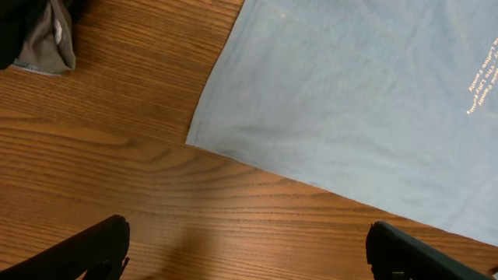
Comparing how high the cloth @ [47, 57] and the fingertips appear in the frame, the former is higher.
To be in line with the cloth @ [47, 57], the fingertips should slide 14.2 cm left.
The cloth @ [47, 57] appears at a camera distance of 17.7 cm.
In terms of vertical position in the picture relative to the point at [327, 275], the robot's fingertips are further up.
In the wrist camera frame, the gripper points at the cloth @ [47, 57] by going up.
